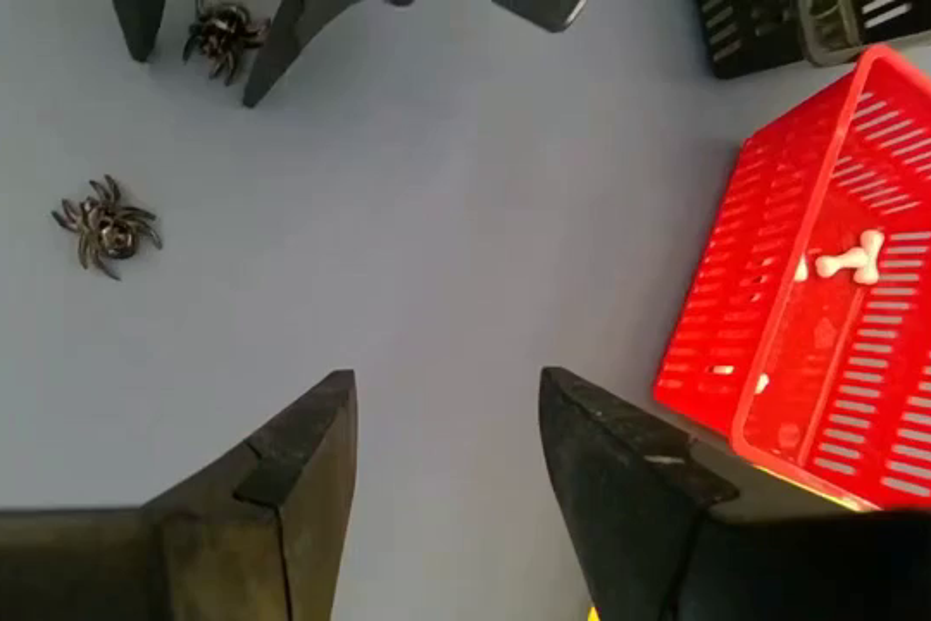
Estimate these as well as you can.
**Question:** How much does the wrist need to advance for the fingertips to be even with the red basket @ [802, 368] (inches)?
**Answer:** 5.1 inches.

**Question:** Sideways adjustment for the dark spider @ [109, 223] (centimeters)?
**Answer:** Left by 10.5 centimeters.

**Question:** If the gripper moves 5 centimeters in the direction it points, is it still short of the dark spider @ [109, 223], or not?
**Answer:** Yes.

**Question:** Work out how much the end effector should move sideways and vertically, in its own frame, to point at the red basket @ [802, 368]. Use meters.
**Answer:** Right by 0.174 meters, down by 0.058 meters.

